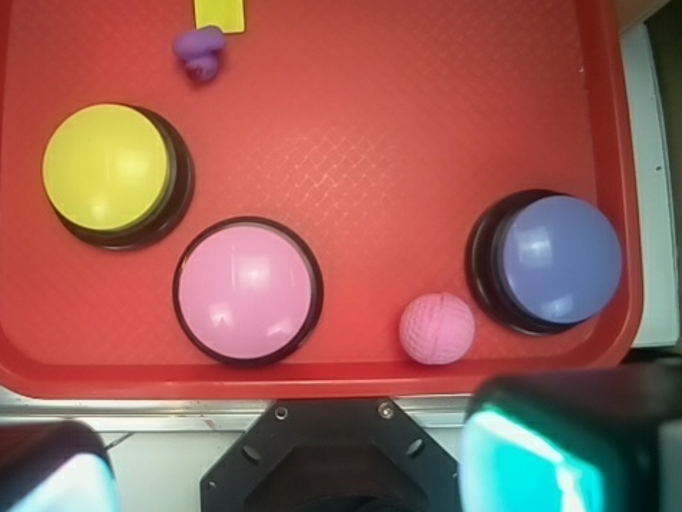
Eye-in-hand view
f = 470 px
Given 51 cm, is point (463,372) nearer the camera than that? True or false?
true
Can you tell how far point (35,310) is from the camera?
From the viewpoint of this photo, point (35,310) is 25.8 cm away.
Tell me the distance between the camera and point (549,45).
The distance between the lens and point (549,45) is 30.9 cm.
Please estimate how far point (202,103) lies from point (549,45).
Straight-line distance, point (202,103) to point (549,45): 22.1 cm.
Now find how far point (347,20) is from point (463,372).
The straight-line distance between point (463,372) and point (347,20) is 22.2 cm.
Camera-to-point (492,198) range?
Along the camera's viewing axis, point (492,198) is 29.5 cm out.
How far is point (492,198) located from point (386,141)?
As the crow flies, point (492,198) to point (386,141) is 7.3 cm.
What depth would a depth sensor at the camera report for point (386,141)?
The distance between the lens and point (386,141) is 29.0 cm.
